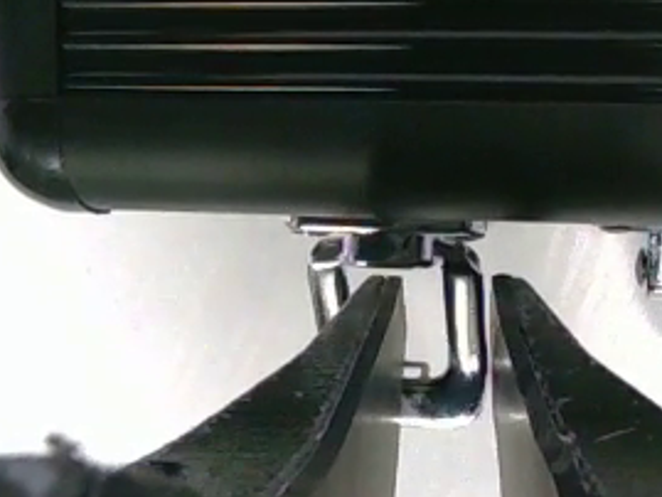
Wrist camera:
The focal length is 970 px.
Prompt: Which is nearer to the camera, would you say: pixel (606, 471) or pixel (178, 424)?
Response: pixel (606, 471)

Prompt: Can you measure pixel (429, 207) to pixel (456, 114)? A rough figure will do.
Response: 12 millimeters

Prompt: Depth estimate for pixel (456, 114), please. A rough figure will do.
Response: 109 millimeters

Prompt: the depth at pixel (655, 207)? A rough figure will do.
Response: 109 millimeters

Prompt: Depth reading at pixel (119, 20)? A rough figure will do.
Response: 117 millimeters

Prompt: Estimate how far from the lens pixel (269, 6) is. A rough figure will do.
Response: 112 millimeters

